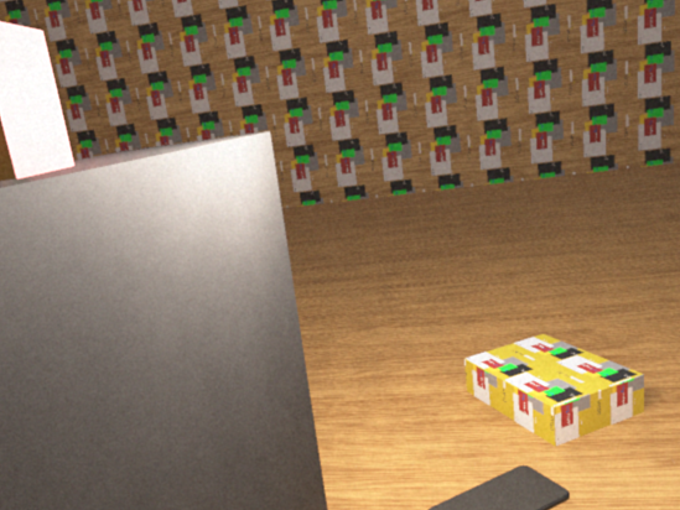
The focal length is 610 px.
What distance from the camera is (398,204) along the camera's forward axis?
2.817 m

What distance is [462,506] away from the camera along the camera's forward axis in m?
0.727

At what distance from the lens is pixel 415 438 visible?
0.896m

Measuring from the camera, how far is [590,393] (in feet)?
2.792

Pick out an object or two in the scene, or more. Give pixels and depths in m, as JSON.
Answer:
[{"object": "box", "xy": [555, 388], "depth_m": 0.875}, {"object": "phone", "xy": [497, 506], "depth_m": 0.721}]

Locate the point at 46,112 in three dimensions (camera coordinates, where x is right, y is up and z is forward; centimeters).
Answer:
(-20.3, 9.9, 40.9)

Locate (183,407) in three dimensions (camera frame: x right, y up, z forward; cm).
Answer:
(-11.1, -10.9, 42.4)

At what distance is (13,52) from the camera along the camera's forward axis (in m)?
0.376

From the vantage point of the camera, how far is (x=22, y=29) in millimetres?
391

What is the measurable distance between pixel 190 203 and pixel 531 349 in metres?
0.732

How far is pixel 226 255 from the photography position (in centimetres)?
48.0

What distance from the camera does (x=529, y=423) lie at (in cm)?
88.1
